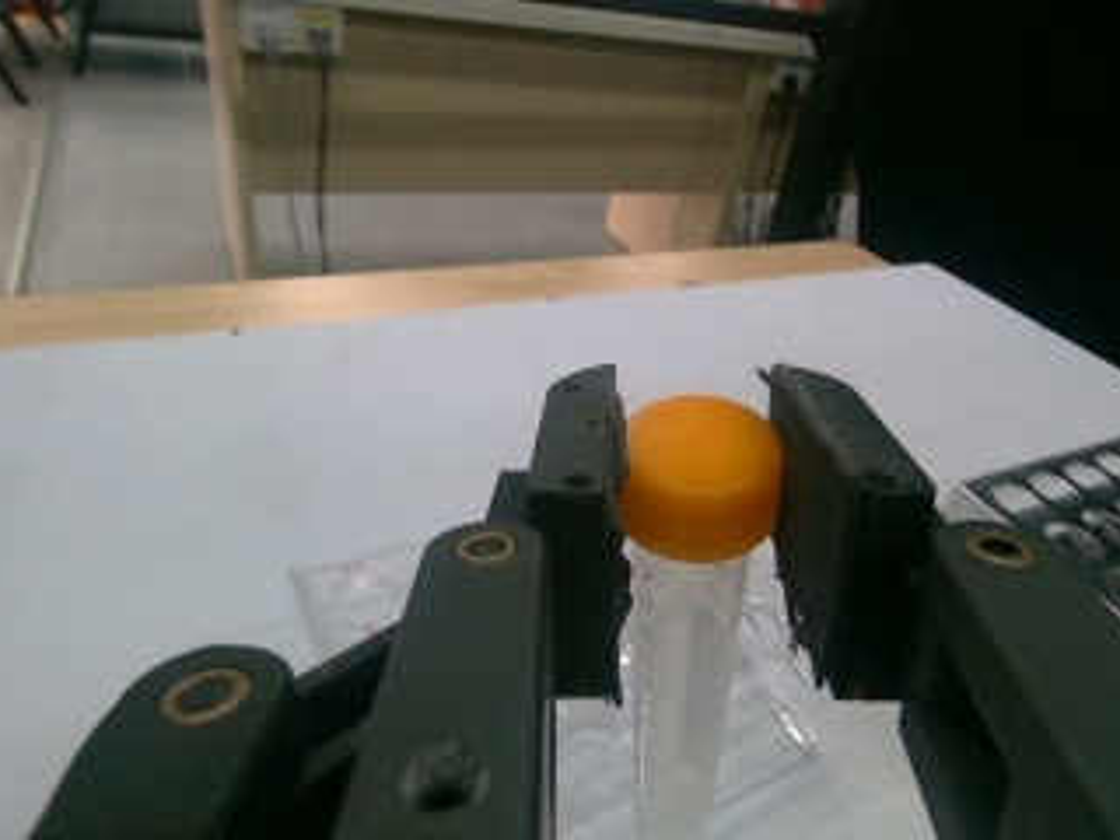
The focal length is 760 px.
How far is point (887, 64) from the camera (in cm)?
150.0
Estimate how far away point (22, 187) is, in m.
2.16
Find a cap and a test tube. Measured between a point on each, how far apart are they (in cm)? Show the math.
Cap: at (701, 477), depth ≈ 7.9 cm
Test tube: at (691, 593), depth ≈ 8.8 cm
Offset in the image plane ≈ 1.4 cm
Depth offset = 8.8 - 7.9 = 0.9 cm
Distance = sqrt(offset in the image plane^2 + depth offset^2) = sqrt(1.4^2 + 0.9^2) = 1.7 cm
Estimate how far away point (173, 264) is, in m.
1.93
